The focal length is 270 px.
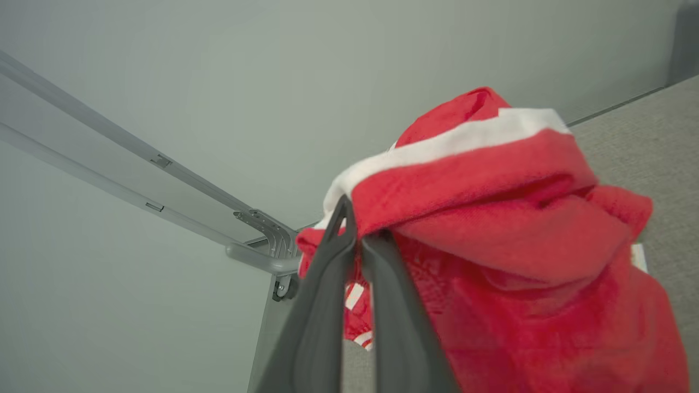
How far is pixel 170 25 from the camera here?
0.407 metres

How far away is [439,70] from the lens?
0.435 meters

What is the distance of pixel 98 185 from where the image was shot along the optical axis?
1.717 ft

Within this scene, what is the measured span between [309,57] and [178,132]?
0.353m

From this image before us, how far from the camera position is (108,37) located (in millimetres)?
424

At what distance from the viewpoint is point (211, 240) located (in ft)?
2.223

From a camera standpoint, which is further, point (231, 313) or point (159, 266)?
point (231, 313)

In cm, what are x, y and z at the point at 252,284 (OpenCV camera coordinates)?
(-26.7, 27.0, 72.5)

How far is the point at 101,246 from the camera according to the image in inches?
19.53

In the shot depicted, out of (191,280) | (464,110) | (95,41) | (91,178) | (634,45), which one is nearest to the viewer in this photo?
(464,110)

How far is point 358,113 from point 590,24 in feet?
1.220

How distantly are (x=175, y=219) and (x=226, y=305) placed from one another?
0.247 m

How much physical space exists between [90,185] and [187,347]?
390 millimetres

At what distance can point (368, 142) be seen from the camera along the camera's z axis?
22.21 inches

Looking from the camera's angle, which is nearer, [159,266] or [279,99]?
[279,99]

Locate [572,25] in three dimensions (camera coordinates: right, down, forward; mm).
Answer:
(321, -231, 367)

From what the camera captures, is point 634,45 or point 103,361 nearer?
point 634,45

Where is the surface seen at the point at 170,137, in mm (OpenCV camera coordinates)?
(-401, -109, 588)

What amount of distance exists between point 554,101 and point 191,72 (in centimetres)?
64.5

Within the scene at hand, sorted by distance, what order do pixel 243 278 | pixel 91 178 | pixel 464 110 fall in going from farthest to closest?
pixel 243 278 → pixel 91 178 → pixel 464 110

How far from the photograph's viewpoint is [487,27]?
14.96 inches

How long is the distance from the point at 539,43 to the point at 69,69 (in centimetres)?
81.8

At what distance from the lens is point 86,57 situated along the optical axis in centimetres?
45.1
